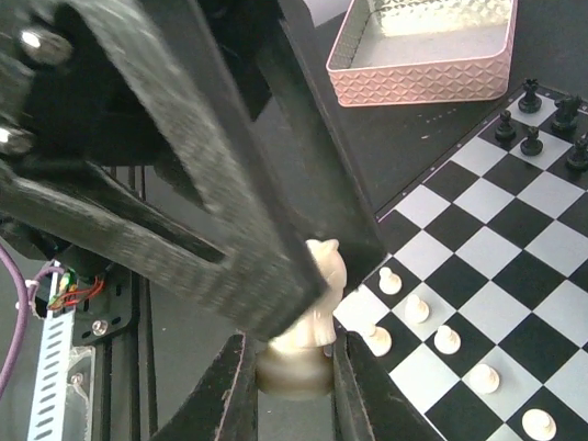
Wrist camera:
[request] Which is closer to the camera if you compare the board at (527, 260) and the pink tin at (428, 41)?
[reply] The board is closer to the camera.
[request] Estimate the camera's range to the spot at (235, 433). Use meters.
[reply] 0.062 m, roughly.
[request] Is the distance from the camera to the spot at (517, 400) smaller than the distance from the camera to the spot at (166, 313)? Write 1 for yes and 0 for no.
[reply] 1
